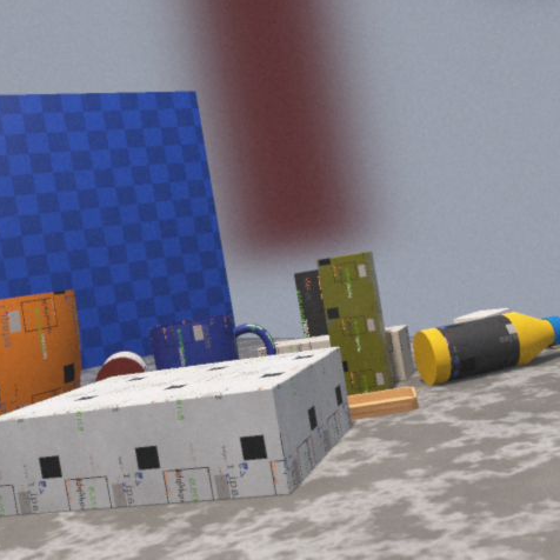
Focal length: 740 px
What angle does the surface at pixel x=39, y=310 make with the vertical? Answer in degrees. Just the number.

1

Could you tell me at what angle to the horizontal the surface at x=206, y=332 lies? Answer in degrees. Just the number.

90

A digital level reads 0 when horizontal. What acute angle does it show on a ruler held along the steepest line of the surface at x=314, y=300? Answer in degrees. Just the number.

90

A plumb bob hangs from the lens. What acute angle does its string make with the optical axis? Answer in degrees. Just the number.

89

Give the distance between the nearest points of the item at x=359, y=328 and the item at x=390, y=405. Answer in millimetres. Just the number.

38

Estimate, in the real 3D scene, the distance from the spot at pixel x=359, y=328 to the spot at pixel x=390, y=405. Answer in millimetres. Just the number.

114

